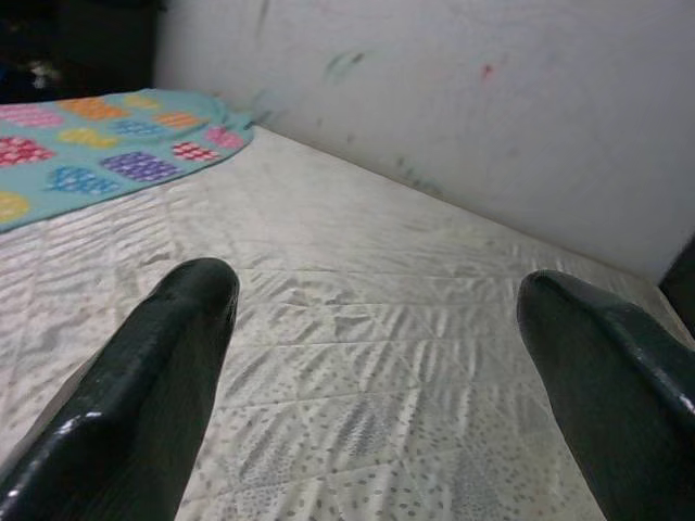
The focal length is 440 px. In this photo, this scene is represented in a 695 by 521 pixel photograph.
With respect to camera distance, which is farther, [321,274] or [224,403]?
[321,274]

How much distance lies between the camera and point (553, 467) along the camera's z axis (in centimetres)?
57.3

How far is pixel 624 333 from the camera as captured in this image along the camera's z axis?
69 mm

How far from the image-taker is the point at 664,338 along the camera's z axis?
0.222 feet

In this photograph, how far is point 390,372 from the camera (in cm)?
63.2

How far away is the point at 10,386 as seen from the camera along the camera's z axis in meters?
0.45

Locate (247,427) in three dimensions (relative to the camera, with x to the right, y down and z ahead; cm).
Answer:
(-11.6, 18.9, 48.8)

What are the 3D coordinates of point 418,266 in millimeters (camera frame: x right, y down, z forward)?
(144, 19, 945)

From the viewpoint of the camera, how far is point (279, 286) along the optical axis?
738mm

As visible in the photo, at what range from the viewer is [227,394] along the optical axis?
51.8 centimetres

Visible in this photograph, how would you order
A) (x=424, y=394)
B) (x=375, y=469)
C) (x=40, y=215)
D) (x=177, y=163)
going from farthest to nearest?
(x=177, y=163)
(x=40, y=215)
(x=424, y=394)
(x=375, y=469)

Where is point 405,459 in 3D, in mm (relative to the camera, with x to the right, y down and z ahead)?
(63, 236, 512)

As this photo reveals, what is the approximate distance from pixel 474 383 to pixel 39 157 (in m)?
0.92

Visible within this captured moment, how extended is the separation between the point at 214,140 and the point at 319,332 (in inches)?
31.27

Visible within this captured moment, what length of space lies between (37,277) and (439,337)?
60.4 cm

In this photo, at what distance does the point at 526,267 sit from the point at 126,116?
1.12 metres

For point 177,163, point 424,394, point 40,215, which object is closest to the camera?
point 424,394

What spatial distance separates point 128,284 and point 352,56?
3.375 ft

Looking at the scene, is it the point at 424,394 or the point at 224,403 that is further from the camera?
the point at 424,394

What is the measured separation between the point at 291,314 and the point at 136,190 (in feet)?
1.48

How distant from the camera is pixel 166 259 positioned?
2.332ft

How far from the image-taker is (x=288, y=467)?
0.46 meters

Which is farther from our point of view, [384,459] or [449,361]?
[449,361]
